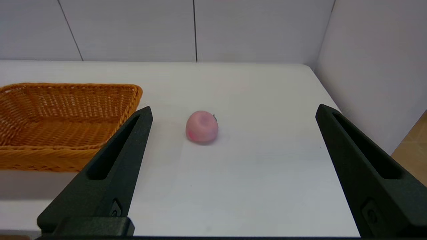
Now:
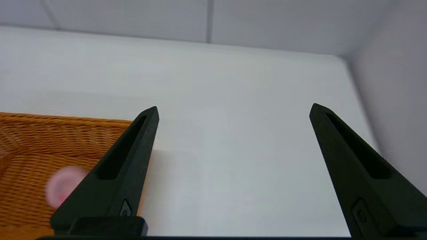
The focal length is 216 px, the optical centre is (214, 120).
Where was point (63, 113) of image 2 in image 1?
hidden
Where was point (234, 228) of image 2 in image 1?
[212, 169]
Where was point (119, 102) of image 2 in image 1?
hidden
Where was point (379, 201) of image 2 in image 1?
on the gripper
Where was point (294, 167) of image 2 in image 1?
[272, 125]
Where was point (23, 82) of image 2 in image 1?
hidden
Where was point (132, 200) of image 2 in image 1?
on the gripper
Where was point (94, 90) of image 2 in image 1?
hidden
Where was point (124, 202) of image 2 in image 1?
on the gripper
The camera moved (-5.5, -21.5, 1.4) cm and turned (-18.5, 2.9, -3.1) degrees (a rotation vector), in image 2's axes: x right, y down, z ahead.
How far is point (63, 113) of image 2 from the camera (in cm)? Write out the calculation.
In image 1: hidden, so can't triangulate
Depth ≈ 45.3 cm
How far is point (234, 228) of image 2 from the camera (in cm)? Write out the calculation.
In image 1: (212, 169)
Lens distortion: small
With the camera's turn undone = (212, 169) rotated by (18.5, -2.9, 3.1) degrees = (200, 98)
Disparity in y = 98 - 228 = -130 px
Pixels from centre = 98 - 120 = -22 px
Depth = (focal length × move down - pixels from centre × move ahead) / disparity = (216 × (-21.5) - (-22) × 1.4) / (-130) = (-4644 - (-30.8)) / (-130) = -4613.2 / (-130) = 35.5 cm
